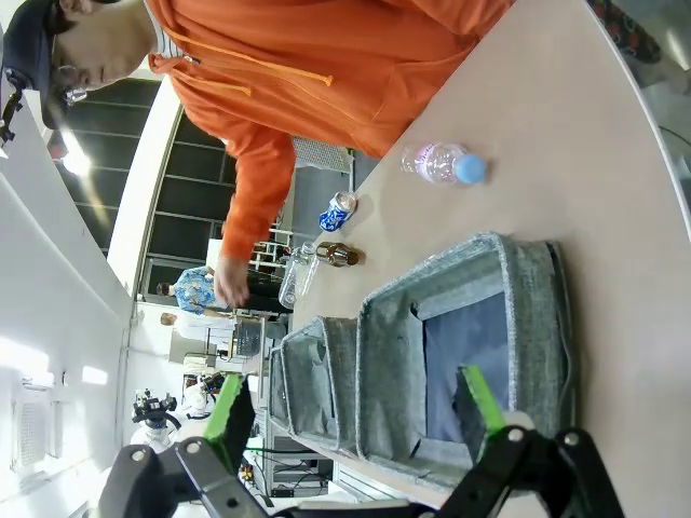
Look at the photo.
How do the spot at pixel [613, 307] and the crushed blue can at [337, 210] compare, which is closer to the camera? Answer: The spot at pixel [613, 307], I think.
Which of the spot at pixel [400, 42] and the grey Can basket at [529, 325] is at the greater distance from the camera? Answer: The spot at pixel [400, 42] sits farther back.
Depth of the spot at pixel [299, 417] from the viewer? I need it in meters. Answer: 0.801 m from the camera.
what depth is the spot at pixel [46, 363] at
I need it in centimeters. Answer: 252.3 cm, roughly.
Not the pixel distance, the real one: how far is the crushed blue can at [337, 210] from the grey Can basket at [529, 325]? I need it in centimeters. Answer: That's roughly 64.3 cm.
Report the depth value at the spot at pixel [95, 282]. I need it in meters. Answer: I'd say 3.817 m.
